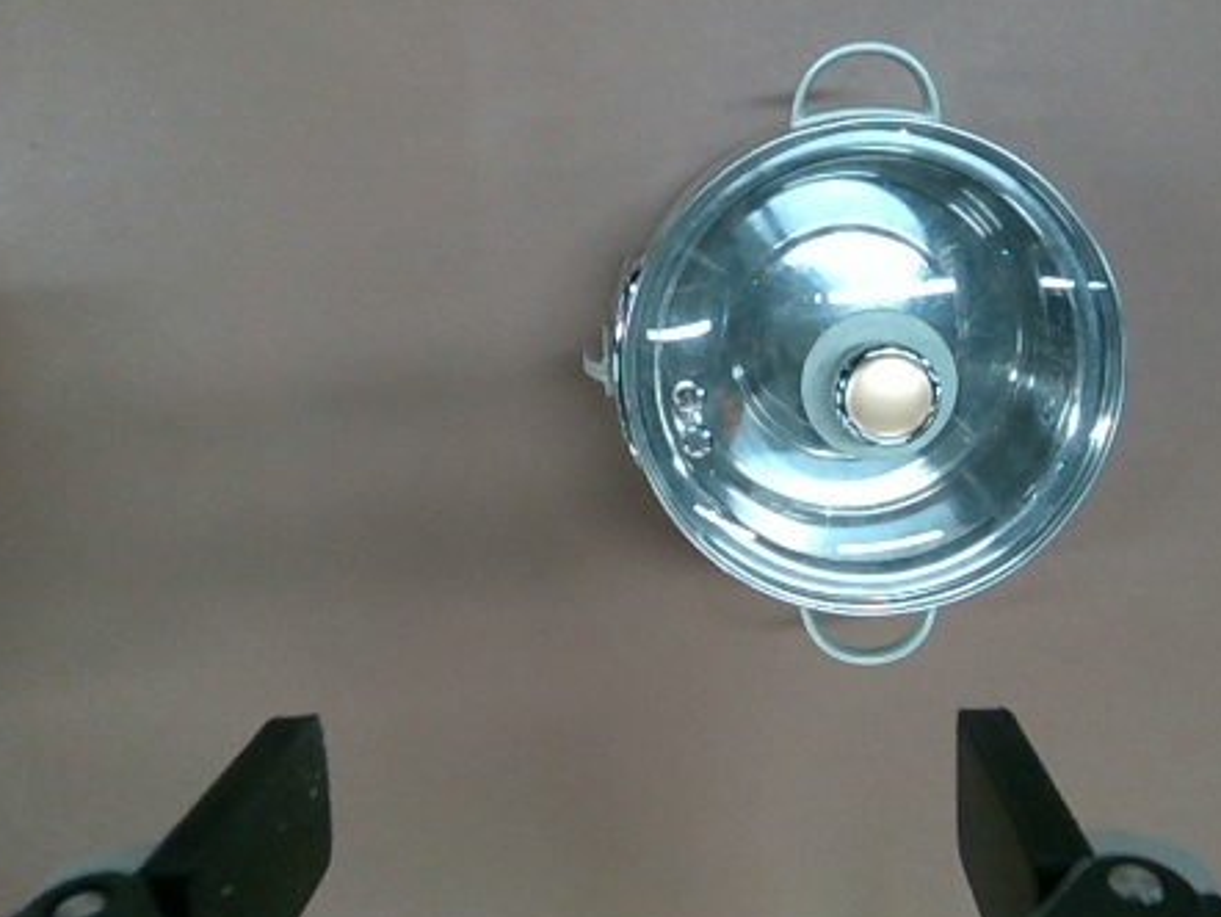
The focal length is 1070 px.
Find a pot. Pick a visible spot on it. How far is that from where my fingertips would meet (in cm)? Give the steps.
Where the fingertips would meet: pixel (643, 730), depth ~ 16.4 cm
Pot: pixel (871, 390), depth ~ 46.4 cm
Forward = object depth - fingertip depth = 46.4 - 16.4 = 30.0 cm
Right of the fingertips ~ 7.9 cm
Down from the fingertips ~ -3.8 cm
Distance = sqrt(forward**2 + right**2 + down**2) = sqrt(30.0**2 + 7.9**2 + (-3.8)**2) = 31.3 cm
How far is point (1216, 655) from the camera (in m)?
0.667
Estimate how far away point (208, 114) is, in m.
0.625
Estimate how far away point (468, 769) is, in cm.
68.1
